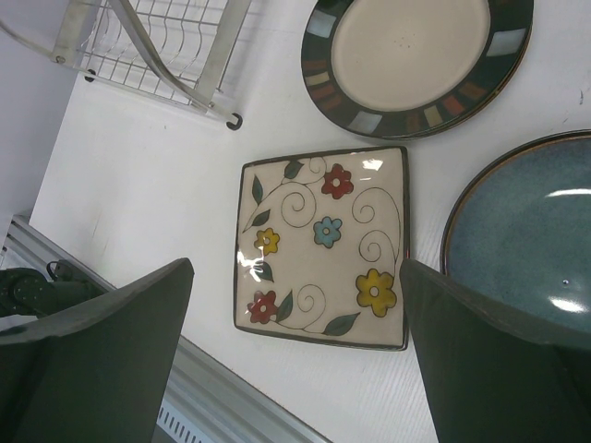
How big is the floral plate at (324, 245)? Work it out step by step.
Real span: about 21.4 cm
Edges: (319, 342), (323, 152)
Apparent span = sqrt((323 - 319)^2 + (342 - 152)^2) = 190 px
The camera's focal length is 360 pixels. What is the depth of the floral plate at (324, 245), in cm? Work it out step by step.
Depth = focal length * real span / apparent span = 360 * 21.4 / 190 = 40.5 cm
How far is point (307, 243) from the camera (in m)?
0.43
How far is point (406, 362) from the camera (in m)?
0.37
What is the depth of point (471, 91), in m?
0.33
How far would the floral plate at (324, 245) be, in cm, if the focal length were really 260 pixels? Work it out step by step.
Depth = focal length * real span / apparent span = 260 * 21.4 / 190 = 29.3 cm
